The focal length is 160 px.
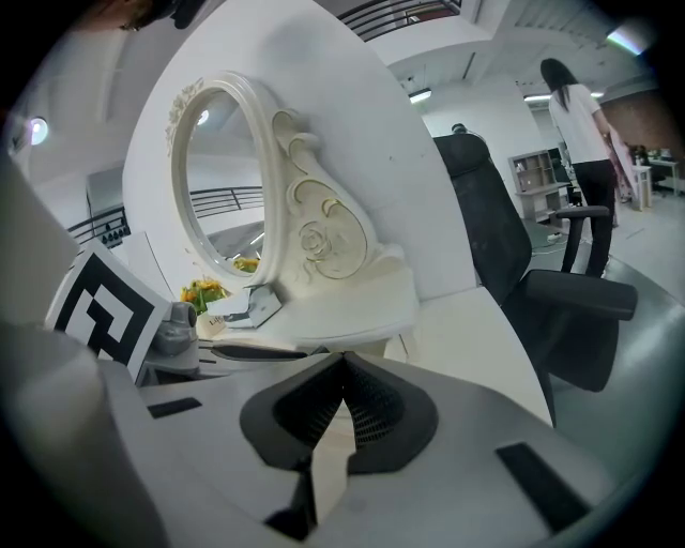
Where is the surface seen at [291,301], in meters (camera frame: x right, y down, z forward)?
(-0.121, 0.066, 0.364)

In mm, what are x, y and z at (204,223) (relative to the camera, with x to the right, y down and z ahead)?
(-3561, -1288, 3304)

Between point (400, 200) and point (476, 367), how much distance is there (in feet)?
0.84

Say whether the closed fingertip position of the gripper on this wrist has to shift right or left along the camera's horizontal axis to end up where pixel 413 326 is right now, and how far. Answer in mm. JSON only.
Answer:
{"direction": "right", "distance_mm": 74}

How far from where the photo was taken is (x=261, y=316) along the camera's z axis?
30.8 cm

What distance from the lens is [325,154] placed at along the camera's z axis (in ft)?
0.79

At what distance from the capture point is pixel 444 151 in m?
0.47

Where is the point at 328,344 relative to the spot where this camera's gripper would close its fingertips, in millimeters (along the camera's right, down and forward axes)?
(-11, 27, 67)

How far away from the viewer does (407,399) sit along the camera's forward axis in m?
0.05

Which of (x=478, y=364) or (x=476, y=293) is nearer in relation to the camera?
(x=478, y=364)

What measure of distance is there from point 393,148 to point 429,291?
24.9 centimetres

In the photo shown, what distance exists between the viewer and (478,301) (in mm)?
220

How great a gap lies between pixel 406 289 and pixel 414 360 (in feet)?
0.32

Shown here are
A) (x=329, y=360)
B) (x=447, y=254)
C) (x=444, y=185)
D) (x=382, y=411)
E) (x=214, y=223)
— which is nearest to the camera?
(x=382, y=411)

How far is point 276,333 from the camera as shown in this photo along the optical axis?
24.3 centimetres

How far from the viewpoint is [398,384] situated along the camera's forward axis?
0.06 metres

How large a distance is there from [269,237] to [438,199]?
0.31 metres

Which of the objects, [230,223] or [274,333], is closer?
[274,333]

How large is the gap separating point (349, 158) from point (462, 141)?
24.52 inches

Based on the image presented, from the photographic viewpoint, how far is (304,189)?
24.2 centimetres

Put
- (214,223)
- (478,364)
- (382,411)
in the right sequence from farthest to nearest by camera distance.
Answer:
1. (214,223)
2. (478,364)
3. (382,411)

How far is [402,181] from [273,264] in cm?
29.1

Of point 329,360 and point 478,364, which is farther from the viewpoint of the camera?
point 478,364

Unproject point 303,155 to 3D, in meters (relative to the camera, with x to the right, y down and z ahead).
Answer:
(-0.065, -0.190, 0.223)

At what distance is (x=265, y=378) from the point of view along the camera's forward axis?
71 millimetres

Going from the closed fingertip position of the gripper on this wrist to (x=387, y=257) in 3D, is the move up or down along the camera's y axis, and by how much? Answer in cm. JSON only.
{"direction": "up", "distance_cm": 7.7}

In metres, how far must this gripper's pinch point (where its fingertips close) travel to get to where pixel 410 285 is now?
0.14
